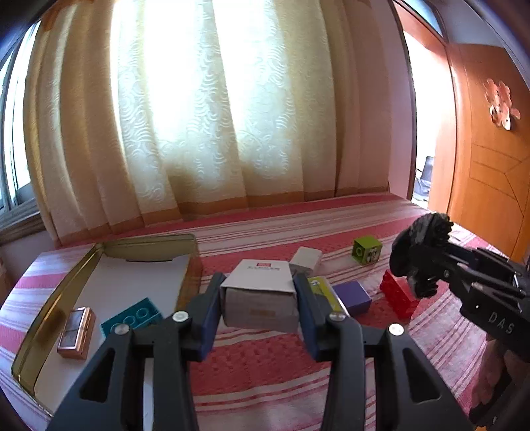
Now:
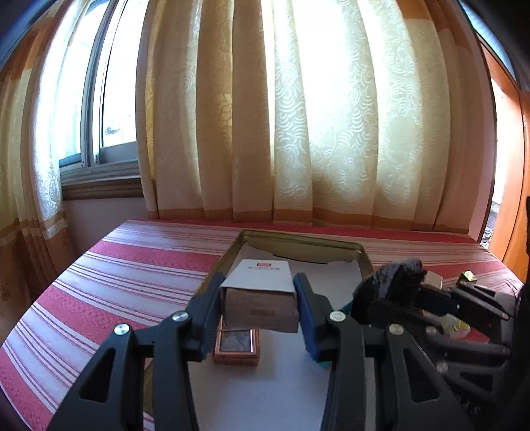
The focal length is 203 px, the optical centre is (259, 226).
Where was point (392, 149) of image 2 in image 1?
[254, 121]
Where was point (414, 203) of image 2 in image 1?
[298, 171]
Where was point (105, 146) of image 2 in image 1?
[19, 187]
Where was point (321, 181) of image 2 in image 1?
[183, 175]
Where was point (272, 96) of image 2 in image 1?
[118, 108]
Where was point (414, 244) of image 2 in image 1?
[303, 216]
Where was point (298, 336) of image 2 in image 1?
hidden
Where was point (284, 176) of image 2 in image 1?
[139, 181]
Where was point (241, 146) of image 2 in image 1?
[98, 164]
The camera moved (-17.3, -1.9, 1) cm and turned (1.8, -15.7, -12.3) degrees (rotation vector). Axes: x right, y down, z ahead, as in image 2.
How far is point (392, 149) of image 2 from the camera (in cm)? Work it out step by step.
In image 1: (254, 121)
Lens distortion: too large to triangulate
Depth: about 38.5 cm
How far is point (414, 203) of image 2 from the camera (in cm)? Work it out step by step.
In image 1: (298, 171)
Lens distortion: too large to triangulate
Depth: about 42.8 cm
